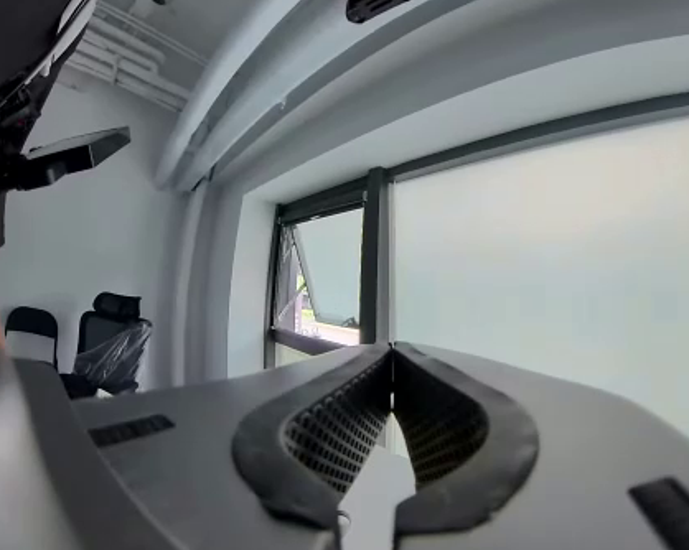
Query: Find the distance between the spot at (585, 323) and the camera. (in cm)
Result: I'd say 55.7 cm.
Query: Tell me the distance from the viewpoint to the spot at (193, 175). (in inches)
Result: 64.6 in.
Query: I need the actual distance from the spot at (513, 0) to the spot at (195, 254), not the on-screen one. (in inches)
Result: Close to 94.7 in.
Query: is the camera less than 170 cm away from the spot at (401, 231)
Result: Yep
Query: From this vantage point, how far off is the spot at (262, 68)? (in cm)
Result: The depth is 74.1 cm.
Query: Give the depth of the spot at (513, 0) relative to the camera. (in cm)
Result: About 31.9 cm from the camera.
